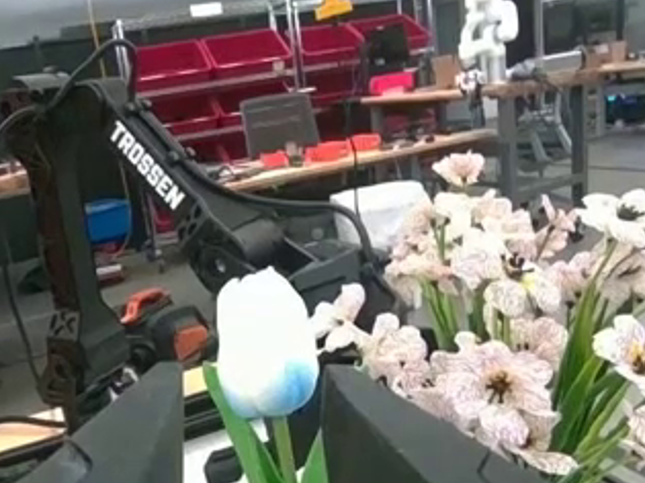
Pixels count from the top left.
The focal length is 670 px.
Query: Distance of the surface at (87, 381) from the lens? (Unit: cm) Reply in plain English.
Result: Roughly 64.1cm from the viewpoint.
Query: The surface at (631, 215): more than 51cm from the lens or not? (Y/N)
Result: N
Query: Does the camera see the surface at (576, 68) from a shorter distance than the surface at (285, 316)? (Y/N)
Result: N
Query: Please report the distance between the lens and the surface at (437, 115). (Unit: cm) Reply in plain English.
Result: Roughly 419.7cm from the viewpoint.
Query: The surface at (199, 426) and the surface at (467, 29): which one is nearer to the camera? Reply in plain English.
Result: The surface at (199, 426) is nearer the lens.
Query: Distance between the surface at (199, 426) and the surface at (87, 381) please
(Unit: cm) Reply in plain English.
Result: Estimated: 15.4cm.
Query: Could you work out the distance between the surface at (285, 316) and the surface at (467, 29)? (Unit: cm) Reply in plain English.
Result: roughly 381.9cm
